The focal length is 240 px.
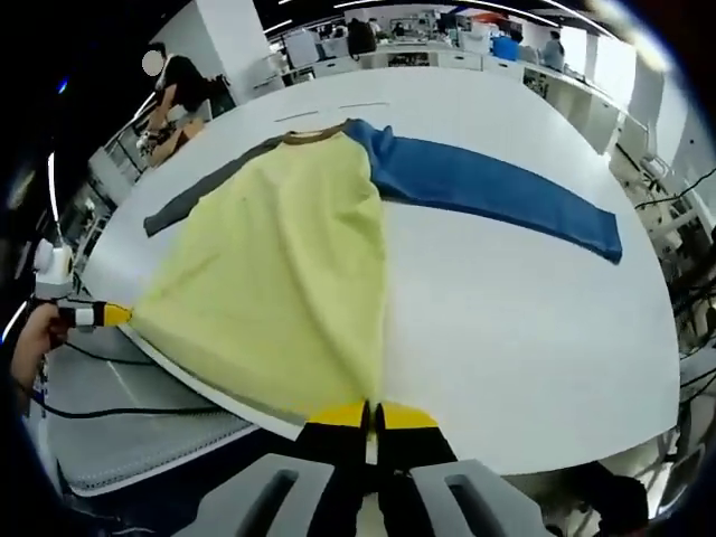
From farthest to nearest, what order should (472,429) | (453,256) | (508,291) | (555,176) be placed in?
(555,176) → (453,256) → (508,291) → (472,429)

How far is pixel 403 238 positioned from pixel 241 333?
158mm

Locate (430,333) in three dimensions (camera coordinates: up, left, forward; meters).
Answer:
(-0.030, -0.043, 0.159)

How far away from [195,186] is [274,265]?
392mm

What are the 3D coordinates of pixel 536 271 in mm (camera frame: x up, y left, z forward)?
(17, -142, 164)

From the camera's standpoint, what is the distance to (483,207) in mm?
202

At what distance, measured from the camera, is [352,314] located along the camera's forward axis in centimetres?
15.9

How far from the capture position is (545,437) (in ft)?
0.345

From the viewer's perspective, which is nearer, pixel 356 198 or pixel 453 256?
pixel 453 256

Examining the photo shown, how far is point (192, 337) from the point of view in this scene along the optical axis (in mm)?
174

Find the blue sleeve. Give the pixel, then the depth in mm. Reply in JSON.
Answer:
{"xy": [492, 190], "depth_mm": 210}

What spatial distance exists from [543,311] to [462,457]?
122 mm

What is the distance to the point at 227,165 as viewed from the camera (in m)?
0.372

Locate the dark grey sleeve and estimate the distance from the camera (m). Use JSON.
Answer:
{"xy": [196, 196], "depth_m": 0.338}

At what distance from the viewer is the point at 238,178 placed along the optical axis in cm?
30.9

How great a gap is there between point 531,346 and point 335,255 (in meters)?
0.169

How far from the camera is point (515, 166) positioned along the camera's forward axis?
228 millimetres

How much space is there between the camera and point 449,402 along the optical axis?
0.135 metres

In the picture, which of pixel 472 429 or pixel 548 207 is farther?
pixel 548 207
